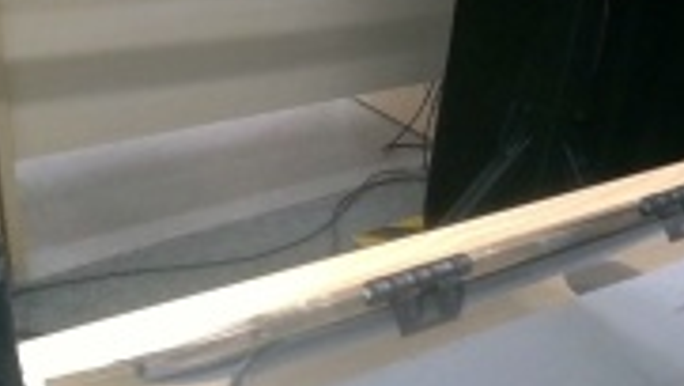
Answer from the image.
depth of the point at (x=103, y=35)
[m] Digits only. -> 1.371
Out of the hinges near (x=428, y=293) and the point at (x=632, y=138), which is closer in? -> hinges near (x=428, y=293)
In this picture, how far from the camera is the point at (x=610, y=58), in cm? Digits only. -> 143.1
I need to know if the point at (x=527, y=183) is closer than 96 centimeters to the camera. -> Nope.
